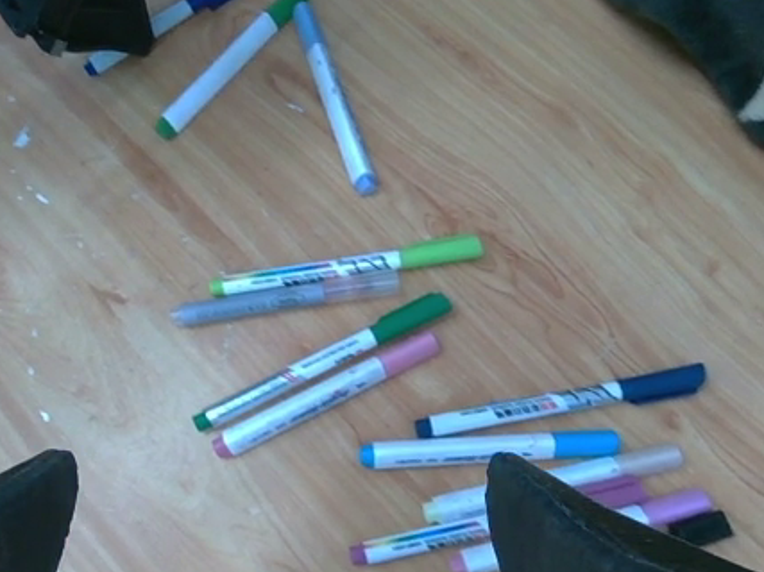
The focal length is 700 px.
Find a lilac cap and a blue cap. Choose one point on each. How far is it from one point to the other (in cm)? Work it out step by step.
Lilac cap: at (403, 356), depth ≈ 34.5 cm
Blue cap: at (602, 442), depth ≈ 32.8 cm
Difference across the image ≈ 10.0 cm
Depth difference = 34.5 - 32.8 = 1.7 cm
Total distance = √(difference across the image² + depth difference²) = √(10.0² + 1.7²) = 10.1 cm
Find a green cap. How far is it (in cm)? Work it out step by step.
Pixel: (430, 304)
Opposite edges: (373, 335), (445, 299)
Size in pixels = √((445 - 373)² + (335 - 299)²) = 80 px
Physical size ≈ 4.1 cm
Distance from the camera = focal length × physical size / size in pixels = 700 × 4.1 / 80 = 35.9 cm
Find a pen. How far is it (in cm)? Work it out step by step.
Pixel: (677, 383)
Opposite edges: (418, 432), (706, 377)
Size in pixels = √((706 - 418)² + (432 - 377)²) = 293 px
Physical size ≈ 14.0 cm
Distance from the camera = focal length × physical size / size in pixels = 700 × 14.0 / 293 = 33.4 cm
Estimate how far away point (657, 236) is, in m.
0.359
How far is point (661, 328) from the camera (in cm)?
34.9
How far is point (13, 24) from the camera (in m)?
0.325
